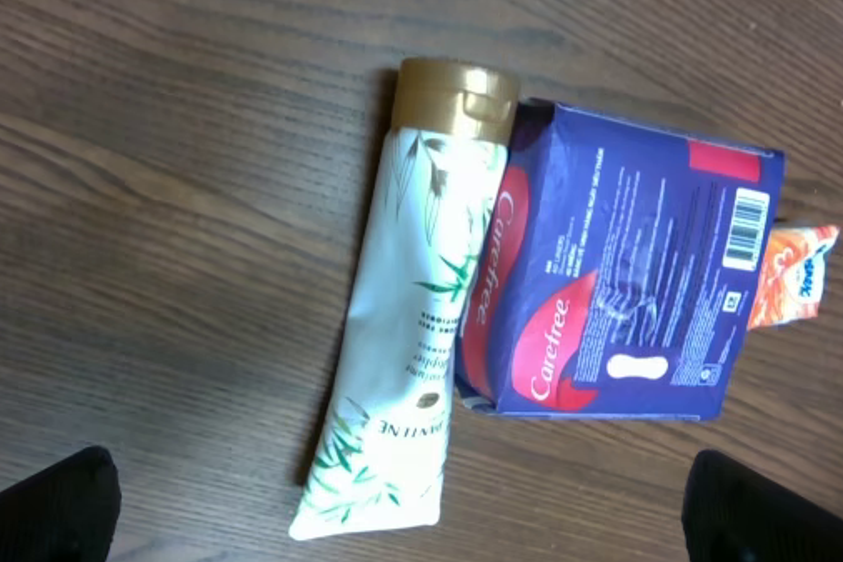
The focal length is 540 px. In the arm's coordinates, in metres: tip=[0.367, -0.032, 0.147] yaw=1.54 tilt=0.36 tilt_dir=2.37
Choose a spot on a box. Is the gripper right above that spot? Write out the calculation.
Box: at (603, 327)
Spot straight below the gripper: (306, 300)
Error right in the picture: about 0.111 m
Error up in the picture: about -0.004 m
Picture right, in the arm's axes = (cos(yaw), sin(yaw)) = (cos(1.54), sin(1.54)) = (0.031, 1.000)
Picture up, in the arm's axes = (-sin(yaw), cos(yaw)) = (-1.000, 0.031)
Move = error right * picture right + error up * picture up = 0.111 * (0.031, 1.000) + (-0.004) * (-1.000, 0.031) = (0.007, 0.111) m
Target = tip + move = (0.367, -0.032) + (0.007, 0.111) = (0.374, 0.079) m
Length of the move = sqrt(0.007^2 + 0.111^2) = 0.111 m
Lined up (within 0.02 m)? 0.111 >= 0.02, so no
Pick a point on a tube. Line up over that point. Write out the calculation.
Tube: at (375, 484)
Spot straight below the gripper: (306, 300)
Error right in the picture: about 0.025 m
Error up in the picture: about -0.077 m
Picture right, in the arm's axes = (cos(yaw), sin(yaw)) = (cos(1.54), sin(1.54)) = (0.031, 1.000)
Picture up, in the arm's axes = (-sin(yaw), cos(yaw)) = (-1.000, 0.031)
Move = error right * picture right + error up * picture up = 0.025 * (0.031, 1.000) + (-0.077) * (-1.000, 0.031) = (0.078, 0.023) m
Target = tip + move = (0.367, -0.032) + (0.078, 0.023) = (0.445, -0.009) m
Length of the move = sqrt(0.078^2 + 0.023^2) = 0.081 m
Lined up before moving (within 0.02 m)? 0.081 >= 0.02, so no
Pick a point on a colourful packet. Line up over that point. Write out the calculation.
Colourful packet: at (800, 245)
Spot straight below the gripper: (306, 300)
Error right in the picture: about 0.239 m
Error up in the picture: about 0.023 m
Picture right, in the arm's axes = (cos(yaw), sin(yaw)) = (cos(1.54), sin(1.54)) = (0.031, 1.000)
Picture up, in the arm's axes = (-sin(yaw), cos(yaw)) = (-1.000, 0.031)
Move = error right * picture right + error up * picture up = 0.239 * (0.031, 1.000) + 0.023 * (-1.000, 0.031) = (-0.016, 0.240) m
Target = tip + move = (0.367, -0.032) + (-0.016, 0.240) = (0.351, 0.208) m
Length of the move = sqrt((-0.016)^2 + 0.240^2) = 0.241 m
Lined up before moving (within 0.02 m)? 0.241 >= 0.02, so no
